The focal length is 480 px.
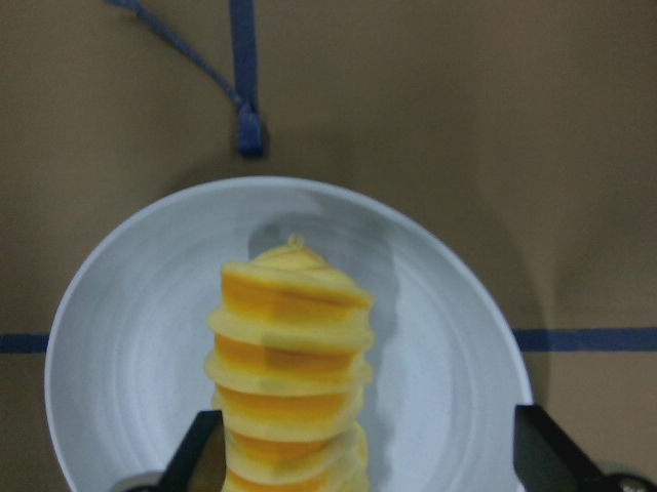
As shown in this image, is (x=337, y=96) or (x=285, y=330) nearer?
(x=285, y=330)

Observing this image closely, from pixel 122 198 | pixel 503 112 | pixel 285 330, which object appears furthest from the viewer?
pixel 122 198

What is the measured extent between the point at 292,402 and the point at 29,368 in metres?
0.164

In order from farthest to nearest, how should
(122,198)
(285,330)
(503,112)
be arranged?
(122,198) > (503,112) > (285,330)

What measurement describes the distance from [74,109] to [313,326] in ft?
0.488

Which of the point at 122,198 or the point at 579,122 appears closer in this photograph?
the point at 579,122

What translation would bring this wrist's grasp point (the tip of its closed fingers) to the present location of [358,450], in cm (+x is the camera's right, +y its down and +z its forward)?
(-0.1, 2.4, 2.9)

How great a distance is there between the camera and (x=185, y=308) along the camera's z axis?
22.1 cm

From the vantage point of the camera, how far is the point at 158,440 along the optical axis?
23.5cm

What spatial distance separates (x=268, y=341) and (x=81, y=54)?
0.503ft

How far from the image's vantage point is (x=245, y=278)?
16.6 centimetres

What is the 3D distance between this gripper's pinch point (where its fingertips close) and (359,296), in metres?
0.042

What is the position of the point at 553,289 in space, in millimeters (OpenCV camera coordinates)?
(91, 18, 195)

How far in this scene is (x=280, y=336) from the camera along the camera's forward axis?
0.536 feet

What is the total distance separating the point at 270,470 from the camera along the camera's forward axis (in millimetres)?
163

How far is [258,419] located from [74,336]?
102 millimetres

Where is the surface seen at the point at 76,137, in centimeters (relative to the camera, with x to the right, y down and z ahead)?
(-11.5, -4.9, 21.6)

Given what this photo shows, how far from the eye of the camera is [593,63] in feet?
0.584

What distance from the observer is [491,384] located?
0.200 meters

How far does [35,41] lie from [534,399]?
0.270 metres

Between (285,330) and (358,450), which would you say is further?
(358,450)

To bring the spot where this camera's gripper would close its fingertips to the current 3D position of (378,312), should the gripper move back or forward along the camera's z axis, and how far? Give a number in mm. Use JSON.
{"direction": "forward", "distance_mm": 46}

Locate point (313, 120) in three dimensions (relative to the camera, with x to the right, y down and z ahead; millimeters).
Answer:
(-7, -52, 198)

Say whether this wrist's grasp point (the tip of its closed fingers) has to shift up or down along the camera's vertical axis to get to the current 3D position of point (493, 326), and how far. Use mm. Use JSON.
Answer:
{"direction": "up", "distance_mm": 27}

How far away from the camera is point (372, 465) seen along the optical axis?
0.723 feet

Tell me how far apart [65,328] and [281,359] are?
4.20 inches

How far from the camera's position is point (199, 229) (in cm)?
20.3
